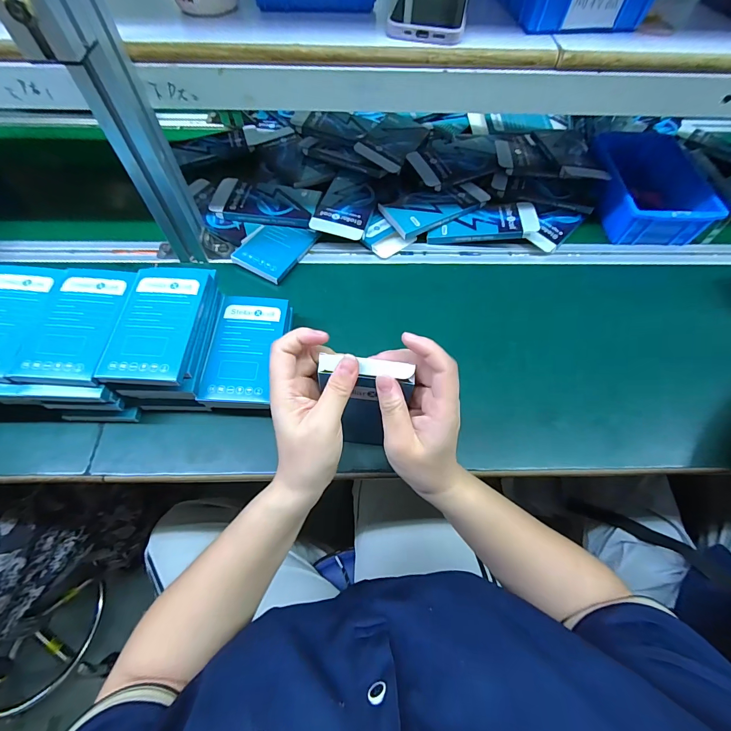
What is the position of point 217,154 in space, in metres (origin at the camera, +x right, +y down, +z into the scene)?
(-0.251, -0.358, 0.609)

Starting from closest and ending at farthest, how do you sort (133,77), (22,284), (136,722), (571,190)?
(136,722), (133,77), (22,284), (571,190)

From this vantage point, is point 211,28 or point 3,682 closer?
point 211,28

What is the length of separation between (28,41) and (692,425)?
0.726 m

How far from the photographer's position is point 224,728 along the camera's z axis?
20.7 cm

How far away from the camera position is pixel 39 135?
2.159 feet

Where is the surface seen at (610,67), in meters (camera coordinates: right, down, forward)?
(0.243, -0.295, 0.355)

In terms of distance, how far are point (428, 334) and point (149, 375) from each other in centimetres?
32.7

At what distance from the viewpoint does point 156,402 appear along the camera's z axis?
403mm

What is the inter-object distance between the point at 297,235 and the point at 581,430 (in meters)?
0.448

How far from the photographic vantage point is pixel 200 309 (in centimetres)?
38.7

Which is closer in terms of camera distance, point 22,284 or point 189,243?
point 22,284

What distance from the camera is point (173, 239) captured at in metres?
0.473

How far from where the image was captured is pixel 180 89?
362 millimetres

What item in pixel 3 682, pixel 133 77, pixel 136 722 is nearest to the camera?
pixel 136 722

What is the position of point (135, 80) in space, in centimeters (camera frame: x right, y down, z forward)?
(-22.4, -27.8, 35.0)

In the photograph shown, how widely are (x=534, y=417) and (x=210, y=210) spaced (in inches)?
20.83

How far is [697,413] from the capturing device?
428 millimetres

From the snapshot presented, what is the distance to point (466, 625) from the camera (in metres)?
0.243

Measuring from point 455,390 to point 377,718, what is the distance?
7.83 inches

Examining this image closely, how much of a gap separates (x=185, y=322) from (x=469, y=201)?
1.417 feet

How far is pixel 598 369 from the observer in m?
0.453

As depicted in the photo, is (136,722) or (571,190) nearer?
(136,722)
